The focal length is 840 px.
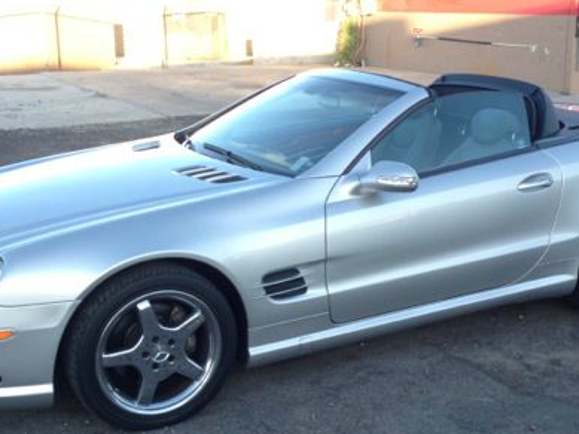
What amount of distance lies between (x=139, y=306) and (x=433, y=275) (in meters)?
1.43

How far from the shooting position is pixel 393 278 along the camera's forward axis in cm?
392

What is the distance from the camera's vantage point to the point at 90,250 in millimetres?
3340

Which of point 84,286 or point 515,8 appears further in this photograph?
point 515,8

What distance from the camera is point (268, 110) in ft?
15.5

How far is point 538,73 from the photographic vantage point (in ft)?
53.8

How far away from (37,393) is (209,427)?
0.71 m

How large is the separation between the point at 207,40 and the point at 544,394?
23096 millimetres

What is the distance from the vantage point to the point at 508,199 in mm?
4183

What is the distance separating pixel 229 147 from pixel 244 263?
41.0 inches

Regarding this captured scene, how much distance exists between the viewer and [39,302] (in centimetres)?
325

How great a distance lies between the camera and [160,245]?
134 inches

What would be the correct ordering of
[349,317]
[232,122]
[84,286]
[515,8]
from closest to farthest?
[84,286]
[349,317]
[232,122]
[515,8]

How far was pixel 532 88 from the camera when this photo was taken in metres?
4.64

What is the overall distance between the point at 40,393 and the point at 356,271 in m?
1.42

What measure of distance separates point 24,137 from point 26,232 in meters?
8.13

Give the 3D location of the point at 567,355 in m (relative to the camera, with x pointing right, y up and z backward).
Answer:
(1.42, -0.71, -4.24)

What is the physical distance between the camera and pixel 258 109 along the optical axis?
4815 millimetres

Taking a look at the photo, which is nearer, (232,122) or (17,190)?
(17,190)

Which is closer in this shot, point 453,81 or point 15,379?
point 15,379

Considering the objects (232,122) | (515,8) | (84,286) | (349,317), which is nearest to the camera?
(84,286)

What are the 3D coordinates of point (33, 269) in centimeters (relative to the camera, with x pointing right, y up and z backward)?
(-97, -20, -328)

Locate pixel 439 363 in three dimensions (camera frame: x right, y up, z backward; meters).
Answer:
(0.75, -0.73, -4.18)
